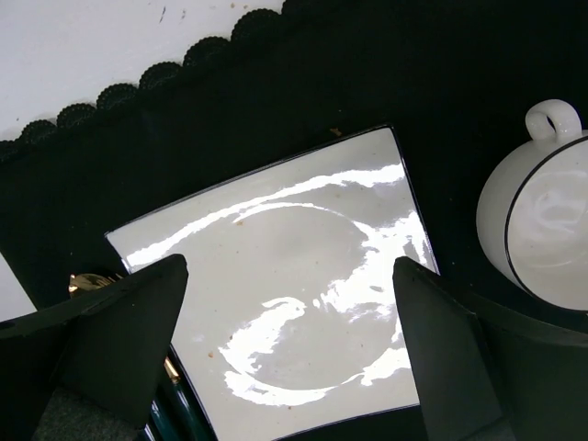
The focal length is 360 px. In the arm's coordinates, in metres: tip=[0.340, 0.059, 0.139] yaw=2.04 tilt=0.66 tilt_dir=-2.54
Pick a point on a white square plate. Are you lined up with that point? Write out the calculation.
White square plate: pixel (288, 342)
Where the gripper would land, going straight down: (311, 212)
Error right in the image ≈ -0.018 m
Error up in the image ≈ -0.105 m
Image right, in the arm's axes = (cos(yaw), sin(yaw)) = (cos(2.04), sin(2.04)) = (-0.452, 0.892)
Image up, in the arm's axes = (-sin(yaw), cos(yaw)) = (-0.892, -0.452)
Move = error right × image right + error up × image up = -0.018 × (-0.452, 0.892) + (-0.105) × (-0.892, -0.452) = (0.102, 0.031) m
Goal = tip + move = (0.340, 0.059) + (0.102, 0.031) = (0.442, 0.090) m
Length of the move = √(0.102² + 0.031²) = 0.107 m
Lined up (within 0.02 m)? 0.107 ≥ 0.02, so no
